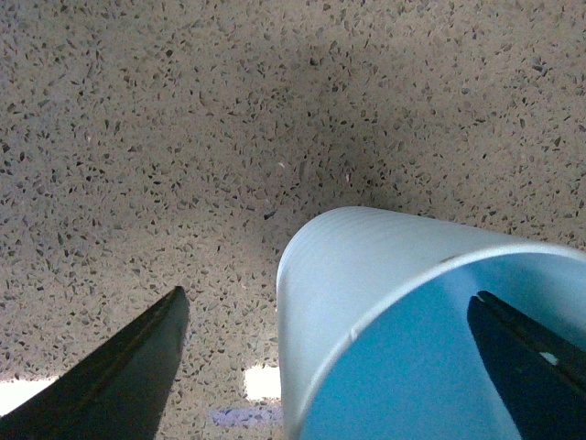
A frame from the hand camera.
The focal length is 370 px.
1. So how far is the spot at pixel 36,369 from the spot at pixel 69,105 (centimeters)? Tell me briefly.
My estimate is 10.4 cm.
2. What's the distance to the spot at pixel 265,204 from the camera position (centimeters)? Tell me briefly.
The spot at pixel 265,204 sits about 14.6 cm away.
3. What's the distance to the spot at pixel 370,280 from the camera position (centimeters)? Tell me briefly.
I'd estimate 7.1 cm.
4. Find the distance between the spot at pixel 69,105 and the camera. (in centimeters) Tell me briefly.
13.5 cm or so.
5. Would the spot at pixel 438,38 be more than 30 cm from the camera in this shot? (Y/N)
N.
